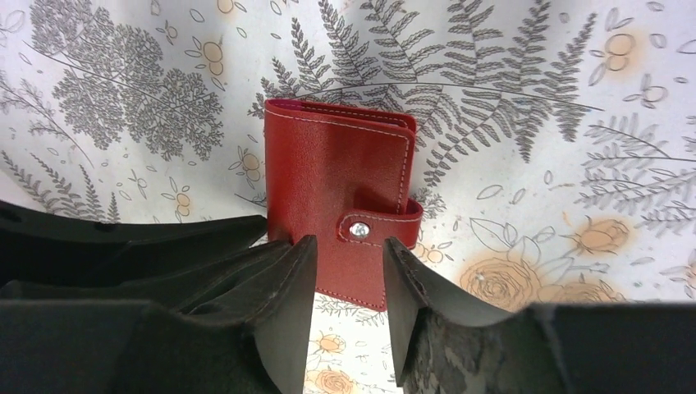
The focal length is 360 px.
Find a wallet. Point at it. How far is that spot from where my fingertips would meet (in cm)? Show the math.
Where the fingertips would meet: pixel (349, 244), depth ≈ 14.9 cm
Wallet: pixel (339, 148), depth ≈ 16.0 cm
Ahead = object depth − fingertip depth = 16.0 − 14.9 = 1.1 cm
Right of the fingertips ≈ -0.5 cm
Down from the fingertips ≈ -4.2 cm
Straight-line distance = √(ahead² + right² + down²) = √(1.1² + (-0.5)² + (-4.2)²) = 4.4 cm
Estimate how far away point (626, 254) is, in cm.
16.5
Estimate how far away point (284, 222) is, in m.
0.187
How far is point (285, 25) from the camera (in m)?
0.166
